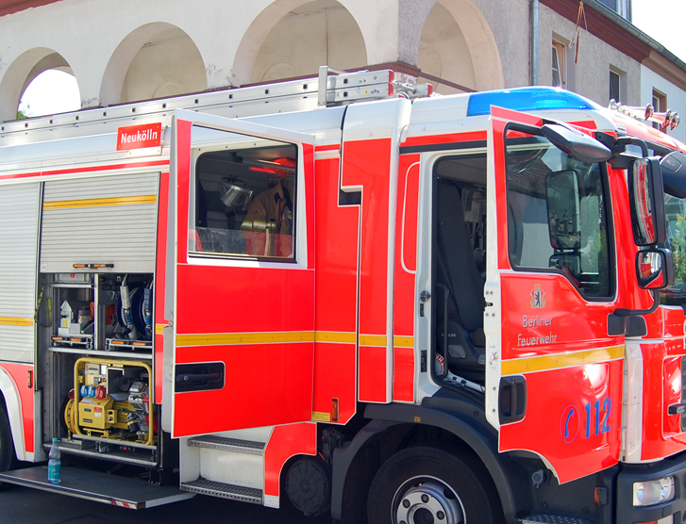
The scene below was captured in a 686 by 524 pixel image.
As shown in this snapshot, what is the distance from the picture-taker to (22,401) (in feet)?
22.4

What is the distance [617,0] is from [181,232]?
18915 millimetres

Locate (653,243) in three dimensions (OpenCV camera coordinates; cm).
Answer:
(172, -10, 464)

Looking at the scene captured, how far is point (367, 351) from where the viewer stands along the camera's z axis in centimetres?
518

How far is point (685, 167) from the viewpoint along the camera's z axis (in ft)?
15.8

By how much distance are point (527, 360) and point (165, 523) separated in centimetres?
354

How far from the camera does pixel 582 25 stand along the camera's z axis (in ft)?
54.0

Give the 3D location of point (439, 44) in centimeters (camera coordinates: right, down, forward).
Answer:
(166, -376, 1440)

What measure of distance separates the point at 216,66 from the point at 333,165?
773cm

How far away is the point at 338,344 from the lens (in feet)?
17.4

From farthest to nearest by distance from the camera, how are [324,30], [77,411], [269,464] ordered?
[324,30], [77,411], [269,464]

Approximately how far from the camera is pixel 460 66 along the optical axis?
563 inches

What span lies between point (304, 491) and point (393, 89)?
9.14 feet

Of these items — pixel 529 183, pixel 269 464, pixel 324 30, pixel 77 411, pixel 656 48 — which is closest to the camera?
pixel 529 183

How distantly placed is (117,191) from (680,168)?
400 cm

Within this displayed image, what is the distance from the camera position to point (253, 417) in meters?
5.04

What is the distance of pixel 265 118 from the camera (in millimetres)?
5879

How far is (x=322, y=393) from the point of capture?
5340 millimetres

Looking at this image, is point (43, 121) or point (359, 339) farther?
point (43, 121)

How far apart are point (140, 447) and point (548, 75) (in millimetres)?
11468

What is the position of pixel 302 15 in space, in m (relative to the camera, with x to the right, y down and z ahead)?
(-0.73, -4.35, 14.50)

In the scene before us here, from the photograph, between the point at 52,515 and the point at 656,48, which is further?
the point at 656,48

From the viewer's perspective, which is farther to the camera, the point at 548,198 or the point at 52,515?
the point at 52,515
